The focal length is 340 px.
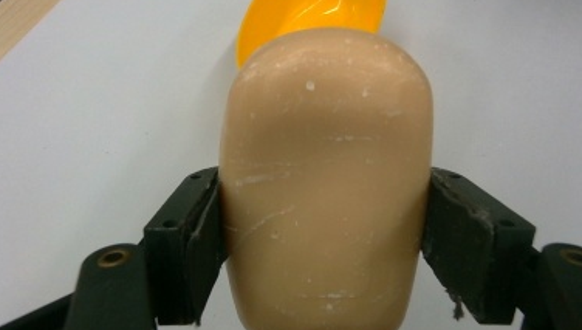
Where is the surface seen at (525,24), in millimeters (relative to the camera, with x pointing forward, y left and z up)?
(251, -178, 107)

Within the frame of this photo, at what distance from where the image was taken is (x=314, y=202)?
0.259 ft

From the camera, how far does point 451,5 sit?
0.265 m

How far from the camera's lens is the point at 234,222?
0.087 m

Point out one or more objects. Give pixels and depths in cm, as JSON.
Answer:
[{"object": "block", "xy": [325, 182], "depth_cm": 7.8}, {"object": "orange bowl", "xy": [314, 11], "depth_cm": 22.1}]

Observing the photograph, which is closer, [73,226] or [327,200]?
[327,200]

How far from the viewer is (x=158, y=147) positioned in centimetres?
22.9

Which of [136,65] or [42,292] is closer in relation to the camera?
[42,292]

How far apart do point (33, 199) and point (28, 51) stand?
0.141 m

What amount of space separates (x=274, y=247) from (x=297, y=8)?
0.185 metres

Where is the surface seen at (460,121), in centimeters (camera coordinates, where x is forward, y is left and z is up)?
(21.9, -11.2, 2.9)

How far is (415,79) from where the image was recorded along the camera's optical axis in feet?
0.260

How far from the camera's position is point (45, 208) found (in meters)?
0.217

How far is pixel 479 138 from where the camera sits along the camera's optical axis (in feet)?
0.699

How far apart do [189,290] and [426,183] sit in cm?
6.3

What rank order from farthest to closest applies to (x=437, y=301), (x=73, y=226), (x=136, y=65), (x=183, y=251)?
(x=136, y=65)
(x=73, y=226)
(x=437, y=301)
(x=183, y=251)

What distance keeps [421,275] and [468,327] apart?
0.032 meters

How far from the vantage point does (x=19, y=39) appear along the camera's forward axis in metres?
0.316
